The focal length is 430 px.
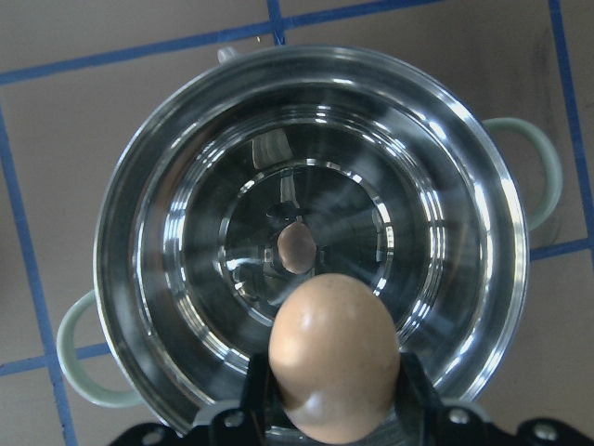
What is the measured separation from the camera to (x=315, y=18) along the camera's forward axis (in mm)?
371

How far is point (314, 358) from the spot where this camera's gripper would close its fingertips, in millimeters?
28

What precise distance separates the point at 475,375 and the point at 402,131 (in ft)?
0.50

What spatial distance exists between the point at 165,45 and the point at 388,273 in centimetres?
26.6

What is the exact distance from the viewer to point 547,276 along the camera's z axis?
0.38m

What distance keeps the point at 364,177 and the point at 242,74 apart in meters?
0.12

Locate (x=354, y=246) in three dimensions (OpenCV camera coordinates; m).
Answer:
(0.041, 0.019, 0.331)

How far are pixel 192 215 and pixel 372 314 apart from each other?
180 millimetres

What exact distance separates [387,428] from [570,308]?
12.13 inches

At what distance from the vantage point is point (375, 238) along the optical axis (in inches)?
12.78

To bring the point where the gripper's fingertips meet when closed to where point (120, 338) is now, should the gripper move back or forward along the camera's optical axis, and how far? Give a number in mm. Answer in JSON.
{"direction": "forward", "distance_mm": 59}

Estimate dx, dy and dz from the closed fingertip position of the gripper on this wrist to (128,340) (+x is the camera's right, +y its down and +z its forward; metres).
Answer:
(-0.101, 0.003, 0.062)

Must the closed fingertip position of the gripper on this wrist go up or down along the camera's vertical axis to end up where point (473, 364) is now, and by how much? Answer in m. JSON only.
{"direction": "down", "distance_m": 0.025}

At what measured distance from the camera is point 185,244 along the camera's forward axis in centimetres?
29.6

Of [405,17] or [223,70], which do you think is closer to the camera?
[223,70]

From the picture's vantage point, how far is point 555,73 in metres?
0.38

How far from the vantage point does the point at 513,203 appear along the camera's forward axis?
243 mm

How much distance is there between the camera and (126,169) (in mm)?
219

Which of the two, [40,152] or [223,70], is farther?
[40,152]

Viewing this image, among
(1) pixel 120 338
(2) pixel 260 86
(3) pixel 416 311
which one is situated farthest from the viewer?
(3) pixel 416 311

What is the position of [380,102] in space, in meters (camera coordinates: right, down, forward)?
(0.047, -0.072, 0.257)

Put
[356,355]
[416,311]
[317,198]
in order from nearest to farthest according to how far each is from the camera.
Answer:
[356,355] → [416,311] → [317,198]

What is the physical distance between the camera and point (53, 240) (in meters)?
0.37

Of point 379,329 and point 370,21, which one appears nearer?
point 379,329

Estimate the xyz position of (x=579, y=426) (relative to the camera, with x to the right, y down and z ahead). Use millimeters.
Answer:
(255, 187, 389)

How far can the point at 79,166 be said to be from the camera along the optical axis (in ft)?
1.21

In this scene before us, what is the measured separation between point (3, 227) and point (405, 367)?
1.216 feet
